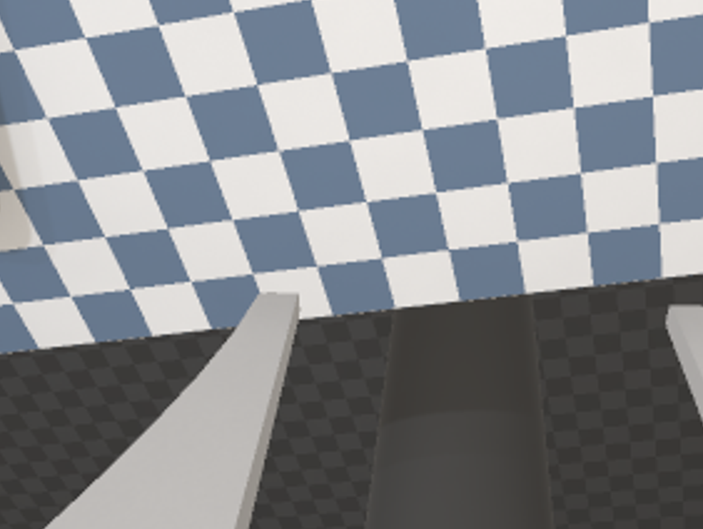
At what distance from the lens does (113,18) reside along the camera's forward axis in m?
0.196

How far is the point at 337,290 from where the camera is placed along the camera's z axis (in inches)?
9.46

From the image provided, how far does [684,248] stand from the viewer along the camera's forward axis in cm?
21.4

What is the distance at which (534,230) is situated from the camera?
21.8 cm

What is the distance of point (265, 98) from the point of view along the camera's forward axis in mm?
203

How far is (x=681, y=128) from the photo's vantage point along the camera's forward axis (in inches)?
7.56

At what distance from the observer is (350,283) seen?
238 mm

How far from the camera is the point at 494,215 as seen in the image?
0.709ft

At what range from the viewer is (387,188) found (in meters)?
0.215
